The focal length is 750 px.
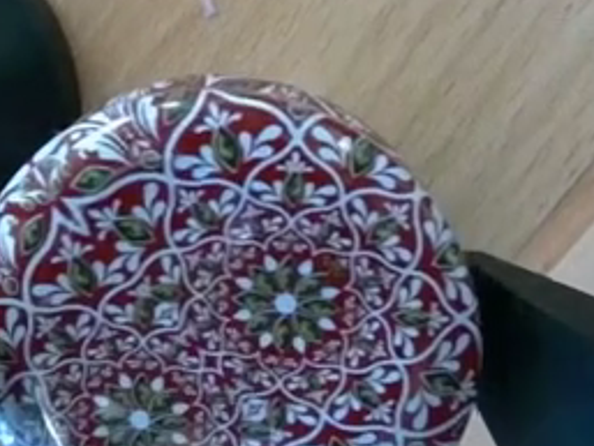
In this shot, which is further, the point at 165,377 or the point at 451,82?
the point at 451,82

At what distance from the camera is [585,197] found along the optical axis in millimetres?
282

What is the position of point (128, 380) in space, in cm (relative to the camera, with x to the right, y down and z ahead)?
(-2.1, 1.9, 9.2)

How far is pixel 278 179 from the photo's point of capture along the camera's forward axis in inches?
3.46

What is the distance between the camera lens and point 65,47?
118mm

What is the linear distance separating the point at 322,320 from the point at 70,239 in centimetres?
3.2

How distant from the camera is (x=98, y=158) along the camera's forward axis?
0.276ft

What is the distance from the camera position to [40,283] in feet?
0.29

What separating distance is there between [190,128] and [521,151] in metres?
0.06

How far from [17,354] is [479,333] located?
2.21 inches

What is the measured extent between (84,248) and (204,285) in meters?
0.01

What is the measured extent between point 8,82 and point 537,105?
8.3cm

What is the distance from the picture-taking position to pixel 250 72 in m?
0.12

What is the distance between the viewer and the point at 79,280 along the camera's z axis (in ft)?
0.29

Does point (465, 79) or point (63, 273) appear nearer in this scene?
point (63, 273)

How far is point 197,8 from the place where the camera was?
4.65 inches

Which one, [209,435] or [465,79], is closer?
[209,435]

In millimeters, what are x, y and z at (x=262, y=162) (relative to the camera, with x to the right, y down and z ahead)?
(-4, -7, 87)

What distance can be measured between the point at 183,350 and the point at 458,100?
0.06 m

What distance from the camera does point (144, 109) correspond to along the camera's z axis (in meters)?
0.09

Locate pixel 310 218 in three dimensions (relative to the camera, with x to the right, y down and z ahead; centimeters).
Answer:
(0.1, -0.1, 9.0)
